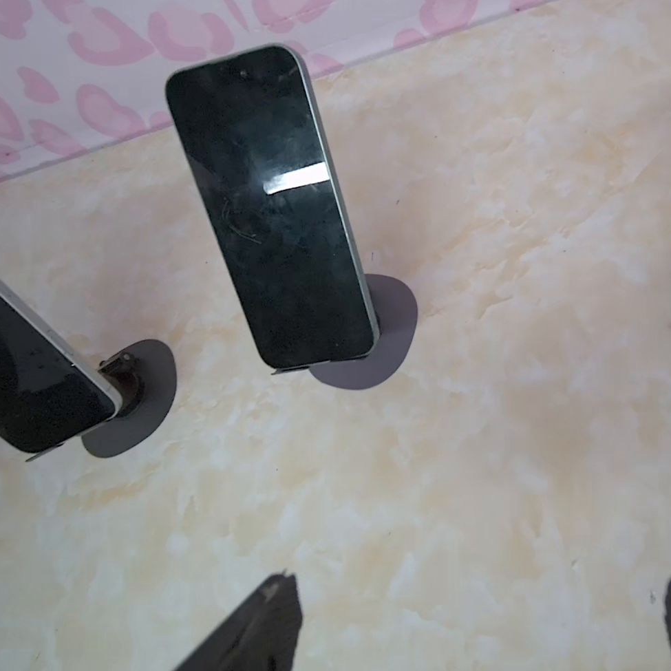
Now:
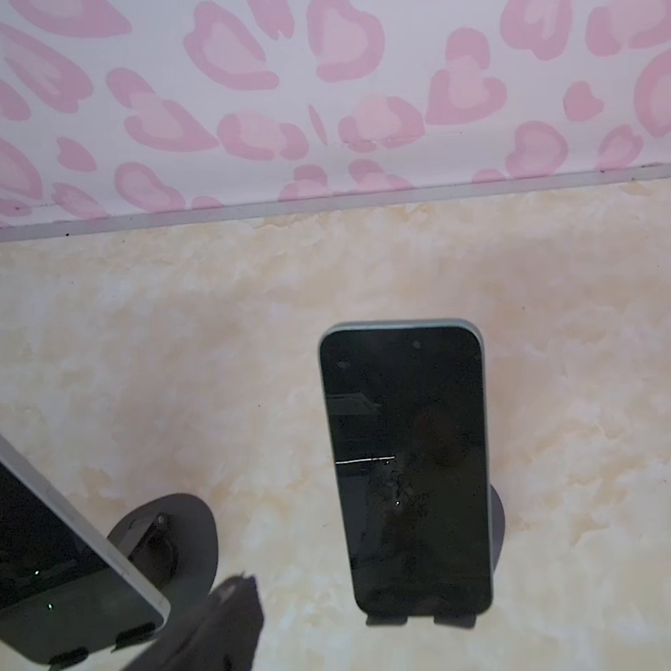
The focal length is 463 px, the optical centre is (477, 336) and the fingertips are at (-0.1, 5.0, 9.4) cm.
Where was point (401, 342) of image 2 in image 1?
[232, 75]
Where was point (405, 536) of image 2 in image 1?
[288, 276]
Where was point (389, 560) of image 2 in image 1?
[278, 300]
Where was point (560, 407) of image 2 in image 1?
[469, 211]
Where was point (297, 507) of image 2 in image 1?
[240, 332]
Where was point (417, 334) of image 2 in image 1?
[242, 63]
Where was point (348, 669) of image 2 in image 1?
[284, 445]
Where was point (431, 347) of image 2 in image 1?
[258, 74]
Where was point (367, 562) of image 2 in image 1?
[256, 302]
